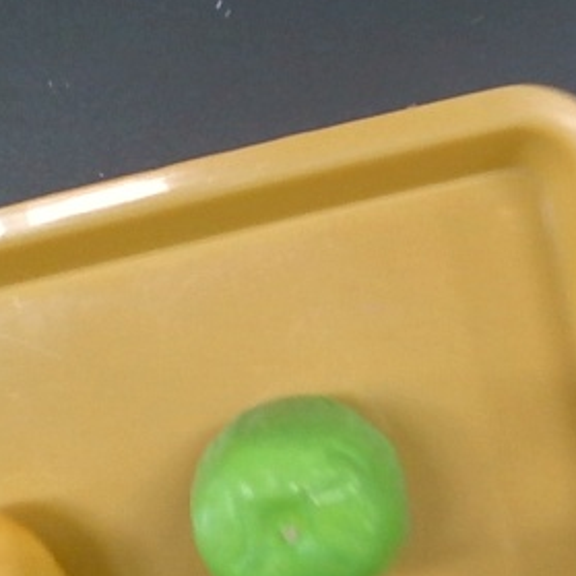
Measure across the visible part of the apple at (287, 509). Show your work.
True size: about 6.7 cm
Endpoints: (201, 552), (397, 455)
Apparent size = sqrt((397 - 201)^2 + (552 - 455)^2) = 219 px
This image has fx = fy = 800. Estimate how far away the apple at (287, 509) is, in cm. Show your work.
Depth = focal length * true size / apparent size = 800 * 6.7 / 219 = 24.5 cm
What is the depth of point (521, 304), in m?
0.31
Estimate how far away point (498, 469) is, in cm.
31.5
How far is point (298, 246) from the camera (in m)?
0.30
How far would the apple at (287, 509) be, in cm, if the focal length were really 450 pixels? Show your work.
Depth = focal length * true size / apparent size = 450 * 6.7 / 219 = 13.8 cm
